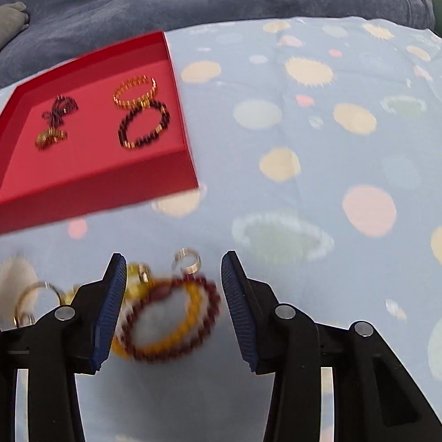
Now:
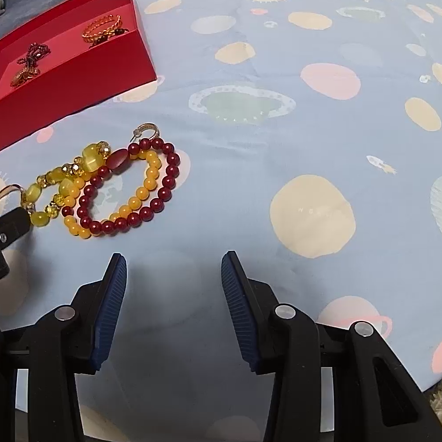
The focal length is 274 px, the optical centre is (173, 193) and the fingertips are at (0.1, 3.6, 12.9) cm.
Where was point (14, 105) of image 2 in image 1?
[46, 199]
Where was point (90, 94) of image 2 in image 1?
[127, 195]
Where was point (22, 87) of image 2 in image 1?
[51, 176]
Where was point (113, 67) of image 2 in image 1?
[153, 175]
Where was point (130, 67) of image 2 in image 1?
[171, 176]
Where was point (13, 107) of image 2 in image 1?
[44, 200]
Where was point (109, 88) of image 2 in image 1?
[148, 191]
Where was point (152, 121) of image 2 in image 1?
[194, 246]
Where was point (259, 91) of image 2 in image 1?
[301, 224]
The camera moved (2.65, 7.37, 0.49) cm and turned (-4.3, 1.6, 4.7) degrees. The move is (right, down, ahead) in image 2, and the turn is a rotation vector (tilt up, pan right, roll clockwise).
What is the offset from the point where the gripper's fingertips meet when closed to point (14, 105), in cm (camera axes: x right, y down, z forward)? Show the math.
Match in image 1: (46, 199)
Lens distortion: too large to triangulate
Depth ≈ 19.8 cm
Right of the camera ≈ -13.6 cm
Down from the camera ≈ -7.6 cm
From the fingertips = (right, down, depth) − fingertips = (-13.6, -7.6, 19.8) − (0.1, 3.6, 12.9) = (-13.7, -11.2, 6.9) cm
Between the fingers? no
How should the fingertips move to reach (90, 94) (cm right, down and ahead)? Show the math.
Match in image 1: (127, 195)
Lens distortion: too large to triangulate
Depth ≈ 21.1 cm
Right of the camera ≈ -7.0 cm
Down from the camera ≈ -8.3 cm
From the fingertips = (right, down, depth) − fingertips = (-7.0, -8.3, 21.1) − (0.1, 3.6, 12.9) = (-7.1, -11.9, 8.2) cm
Between the fingers? no
